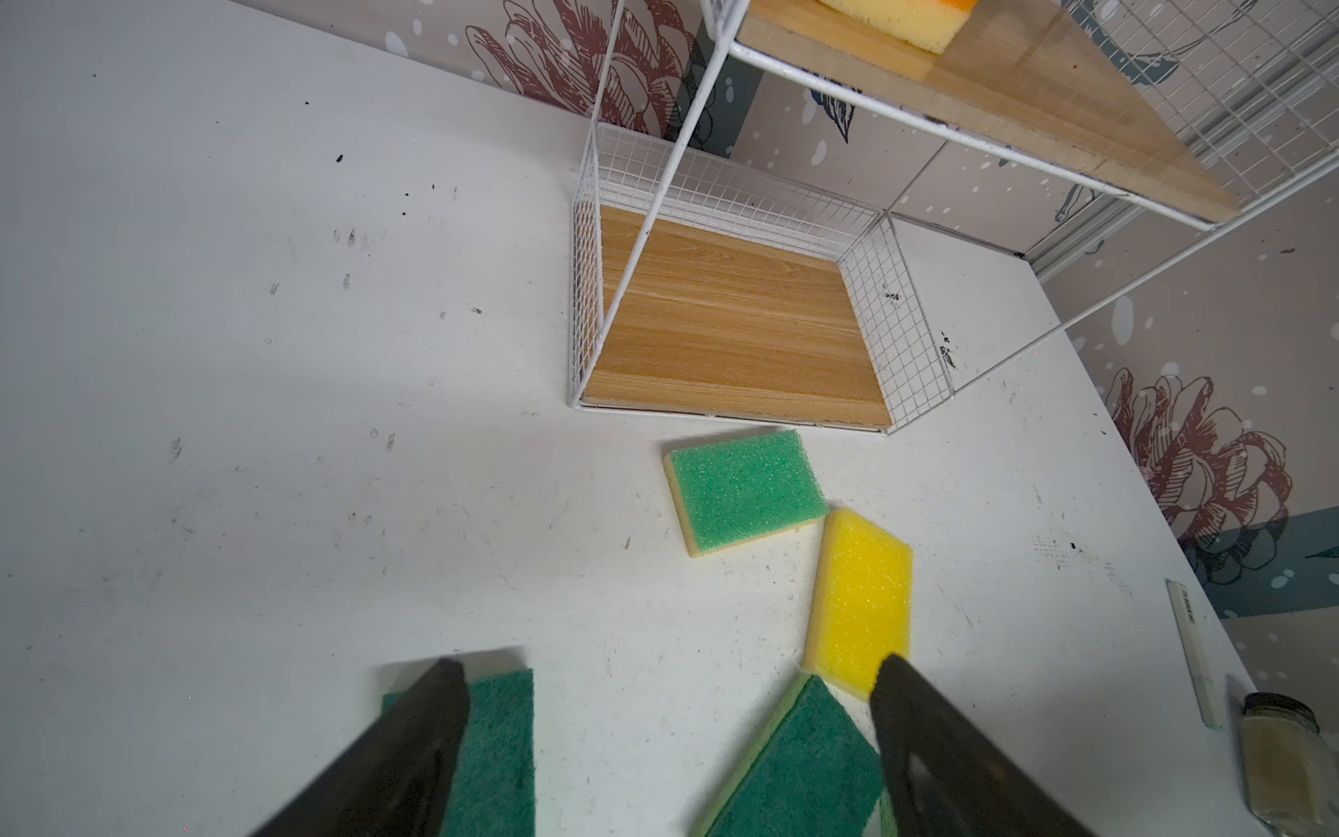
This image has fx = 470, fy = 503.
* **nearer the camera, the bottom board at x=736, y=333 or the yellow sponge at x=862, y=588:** The yellow sponge.
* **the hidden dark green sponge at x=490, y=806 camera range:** 9 inches.
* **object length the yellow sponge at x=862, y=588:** 4 inches.
